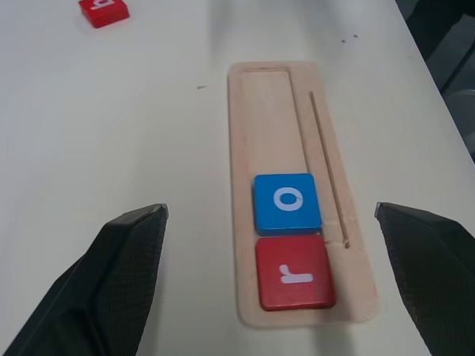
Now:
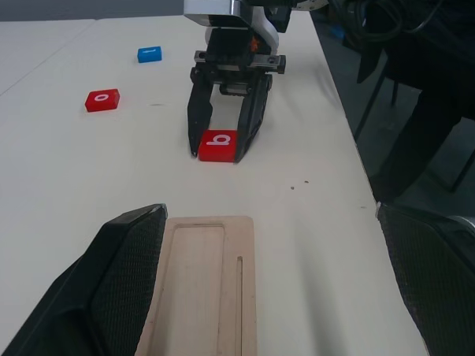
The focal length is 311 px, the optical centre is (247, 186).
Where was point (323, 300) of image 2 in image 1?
[388, 125]
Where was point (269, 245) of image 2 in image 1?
[333, 85]
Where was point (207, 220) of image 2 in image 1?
[271, 66]
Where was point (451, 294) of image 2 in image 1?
on the gripper
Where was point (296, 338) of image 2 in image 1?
[370, 151]
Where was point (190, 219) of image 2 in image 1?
[254, 65]
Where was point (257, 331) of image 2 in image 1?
[337, 146]
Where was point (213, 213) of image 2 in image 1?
[274, 60]
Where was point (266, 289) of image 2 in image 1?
[337, 118]
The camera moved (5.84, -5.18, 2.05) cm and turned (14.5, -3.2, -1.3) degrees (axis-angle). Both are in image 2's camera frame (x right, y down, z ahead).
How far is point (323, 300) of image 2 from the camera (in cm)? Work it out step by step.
Match in image 1: (388, 125)
Lens distortion: small
Without the rotation = (388, 125) rotated by (-14.5, 3.2, 1.3) degrees = (408, 207)
Shift in y = 207 - 300 = -93 px
Pixels from centre = 207 - 186 = 21 px
Depth = (focal length · move down - pixels from centre · move ahead) / shift = (311 · (-5.18) - 21 · 2.05) / (-93) = (-1610.98 - 43.05) / (-93) = -1654.03 / (-93) = 17.8 cm
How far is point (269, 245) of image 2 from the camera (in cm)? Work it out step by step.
Match in image 1: (333, 85)
Lens distortion: small
Without the rotation = (333, 85) rotated by (-14.5, 3.2, 1.3) degrees = (349, 168)
Shift in x = 349 - 269 = 80 px
Pixels from centre = 349 - 247 = 102 px
Depth = (focal length · move right - pixels from centre · move ahead) / shift = (311 · 5.84 - 102 · 2.05) / 80 = (1816.24 - 209.1) / 80 = 1607.14 / 80 = 20.1 cm
